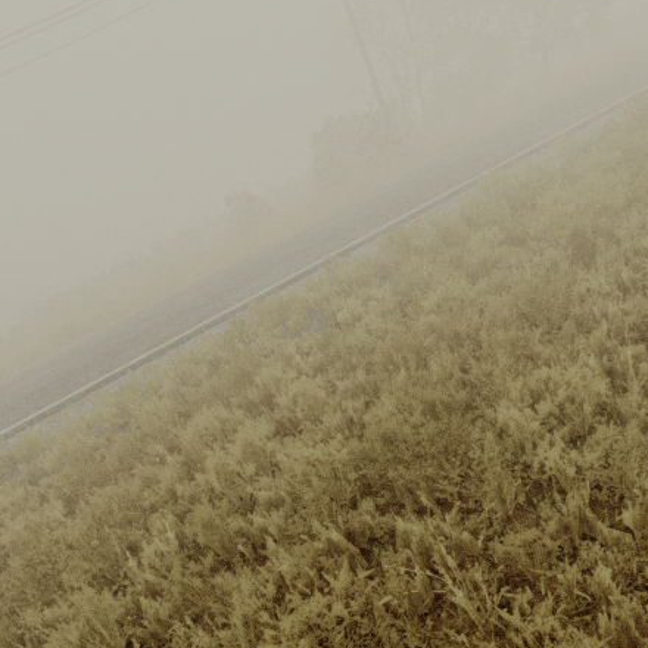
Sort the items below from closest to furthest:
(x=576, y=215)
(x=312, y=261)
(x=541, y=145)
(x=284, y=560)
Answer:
(x=284, y=560) < (x=576, y=215) < (x=312, y=261) < (x=541, y=145)

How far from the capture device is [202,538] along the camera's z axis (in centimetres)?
352

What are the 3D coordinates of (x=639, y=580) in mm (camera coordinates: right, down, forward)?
(1685, 1380, 2437)

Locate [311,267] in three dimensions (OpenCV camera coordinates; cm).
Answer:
(-33, -129, 1148)

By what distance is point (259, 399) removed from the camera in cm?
606

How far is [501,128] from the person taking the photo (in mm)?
19052

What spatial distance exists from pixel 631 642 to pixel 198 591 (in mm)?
2607

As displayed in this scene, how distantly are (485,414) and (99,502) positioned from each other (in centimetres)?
378

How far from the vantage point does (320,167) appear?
25911 millimetres

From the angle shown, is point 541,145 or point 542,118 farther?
point 542,118

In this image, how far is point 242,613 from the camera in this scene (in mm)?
2695

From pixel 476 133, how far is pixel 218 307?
675 inches

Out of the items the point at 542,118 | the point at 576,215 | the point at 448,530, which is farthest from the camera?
the point at 542,118

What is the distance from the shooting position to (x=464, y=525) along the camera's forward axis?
10.5 feet

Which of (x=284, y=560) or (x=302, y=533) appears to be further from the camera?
(x=302, y=533)

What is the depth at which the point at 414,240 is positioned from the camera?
890 cm

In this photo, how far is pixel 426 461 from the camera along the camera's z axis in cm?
331

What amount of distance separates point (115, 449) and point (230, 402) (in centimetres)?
166

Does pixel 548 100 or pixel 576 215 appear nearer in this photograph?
pixel 576 215

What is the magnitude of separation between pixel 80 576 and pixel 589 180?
8623 millimetres

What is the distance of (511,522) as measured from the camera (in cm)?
308

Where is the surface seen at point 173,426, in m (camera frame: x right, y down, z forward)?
(-1.98, 1.35, 5.96)
